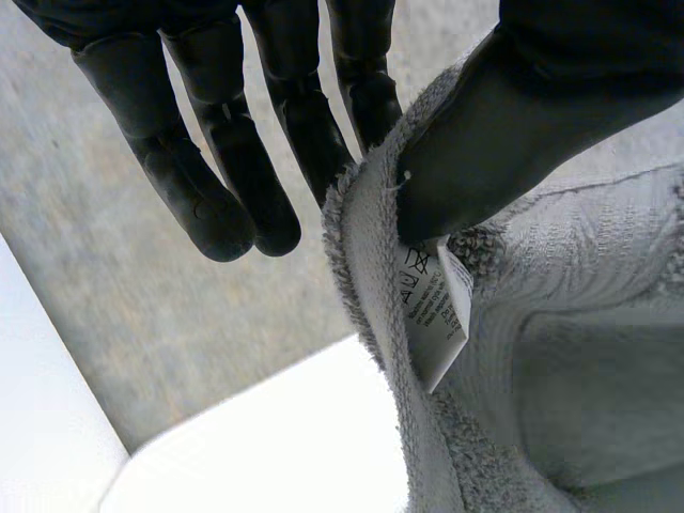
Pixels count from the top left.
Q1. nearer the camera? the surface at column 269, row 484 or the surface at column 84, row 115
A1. the surface at column 269, row 484

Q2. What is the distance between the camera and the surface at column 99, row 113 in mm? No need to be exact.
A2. 619 mm

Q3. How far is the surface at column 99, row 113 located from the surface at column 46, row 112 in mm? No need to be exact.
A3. 72 mm

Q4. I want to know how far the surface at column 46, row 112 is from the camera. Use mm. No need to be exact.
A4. 606 mm

